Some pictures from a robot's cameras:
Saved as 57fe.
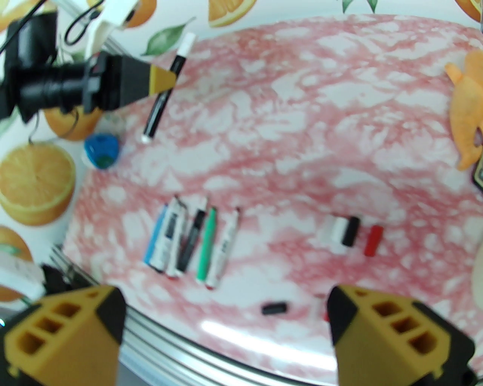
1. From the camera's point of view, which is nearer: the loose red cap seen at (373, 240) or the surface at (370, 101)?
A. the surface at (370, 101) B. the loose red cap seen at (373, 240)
B.
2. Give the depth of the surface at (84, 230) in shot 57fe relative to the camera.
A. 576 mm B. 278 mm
A.
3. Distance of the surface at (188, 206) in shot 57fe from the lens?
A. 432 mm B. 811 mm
A.
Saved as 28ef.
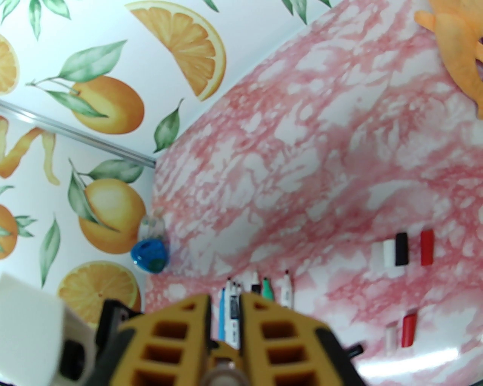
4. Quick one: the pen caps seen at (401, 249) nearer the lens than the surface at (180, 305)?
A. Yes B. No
B.
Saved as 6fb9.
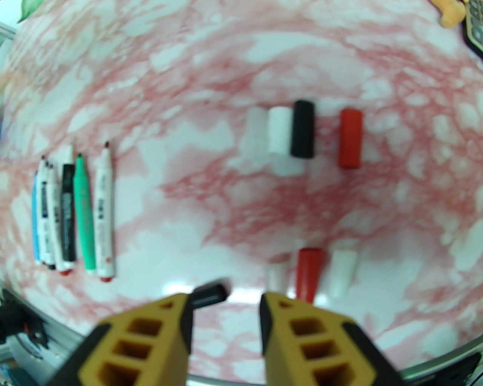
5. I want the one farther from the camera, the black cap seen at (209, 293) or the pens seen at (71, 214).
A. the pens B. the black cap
A.
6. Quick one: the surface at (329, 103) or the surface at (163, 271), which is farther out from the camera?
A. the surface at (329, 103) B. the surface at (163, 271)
B.
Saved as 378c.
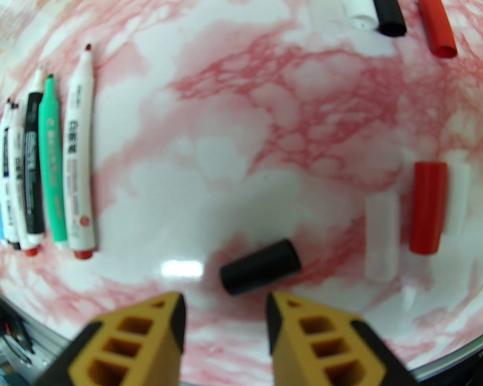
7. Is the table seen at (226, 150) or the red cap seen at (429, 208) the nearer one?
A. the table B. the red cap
B.
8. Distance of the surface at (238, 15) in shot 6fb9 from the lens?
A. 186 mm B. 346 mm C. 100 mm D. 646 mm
A.
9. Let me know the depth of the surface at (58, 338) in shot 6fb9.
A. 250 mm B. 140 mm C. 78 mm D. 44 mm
A.
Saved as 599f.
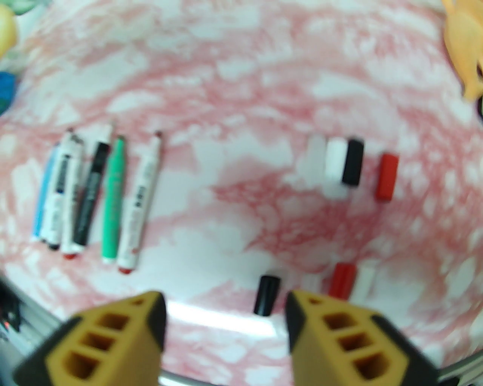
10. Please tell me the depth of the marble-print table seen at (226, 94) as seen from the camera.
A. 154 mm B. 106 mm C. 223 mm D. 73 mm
C.
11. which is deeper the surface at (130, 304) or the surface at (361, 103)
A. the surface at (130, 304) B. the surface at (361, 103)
B.
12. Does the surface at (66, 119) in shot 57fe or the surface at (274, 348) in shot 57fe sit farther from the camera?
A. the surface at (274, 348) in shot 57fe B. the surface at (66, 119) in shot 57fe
B.
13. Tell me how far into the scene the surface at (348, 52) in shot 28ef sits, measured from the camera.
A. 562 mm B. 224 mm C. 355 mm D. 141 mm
C.
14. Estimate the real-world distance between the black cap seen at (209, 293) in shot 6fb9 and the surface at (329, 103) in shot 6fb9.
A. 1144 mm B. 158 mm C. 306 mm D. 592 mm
B.
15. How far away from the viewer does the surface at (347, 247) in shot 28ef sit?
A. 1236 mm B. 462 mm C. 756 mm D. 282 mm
D.
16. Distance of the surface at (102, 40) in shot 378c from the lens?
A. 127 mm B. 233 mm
A.
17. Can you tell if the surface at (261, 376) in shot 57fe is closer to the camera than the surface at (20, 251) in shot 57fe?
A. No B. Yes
B.
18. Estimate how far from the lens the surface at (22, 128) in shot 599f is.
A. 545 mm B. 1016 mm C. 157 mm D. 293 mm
D.
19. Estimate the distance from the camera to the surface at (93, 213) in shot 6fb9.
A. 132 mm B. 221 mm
B.
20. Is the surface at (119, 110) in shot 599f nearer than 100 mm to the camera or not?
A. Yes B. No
B.
